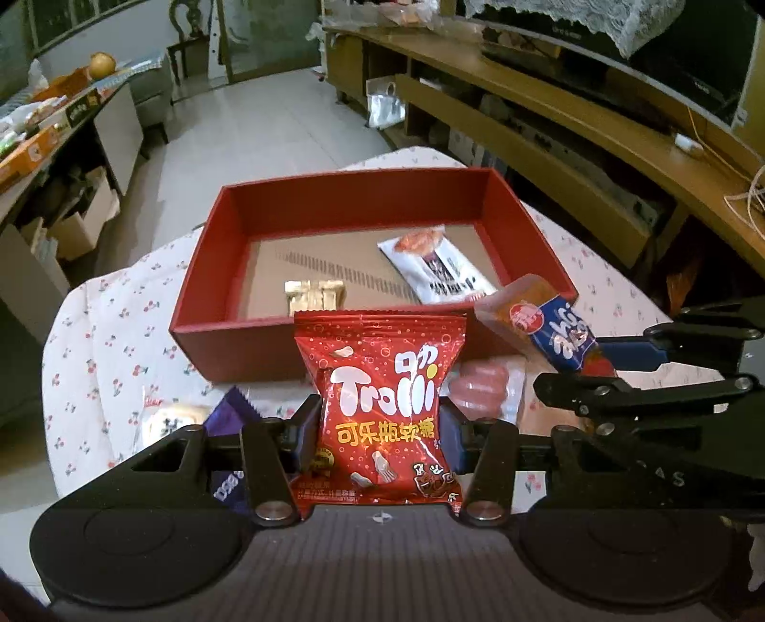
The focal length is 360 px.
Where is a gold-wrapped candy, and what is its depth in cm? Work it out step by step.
Pixel: (313, 294)
Edges: (287, 298), (345, 291)
Apparent size = sqrt((345 - 287)**2 + (298 - 291)**2) = 58 px
True size ~ 5.2 cm
Distance from the camera = focal length * true size / apparent size = 360 * 5.2 / 58 = 32.3 cm
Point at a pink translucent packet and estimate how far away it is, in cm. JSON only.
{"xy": [483, 390], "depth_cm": 25.0}
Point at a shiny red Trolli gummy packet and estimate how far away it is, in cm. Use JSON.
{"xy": [383, 407], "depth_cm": 14.2}
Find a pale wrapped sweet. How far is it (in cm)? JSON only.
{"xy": [165, 421], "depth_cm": 20.0}
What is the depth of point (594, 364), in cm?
15.4
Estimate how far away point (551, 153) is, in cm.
47.5
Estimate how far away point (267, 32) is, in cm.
179.6
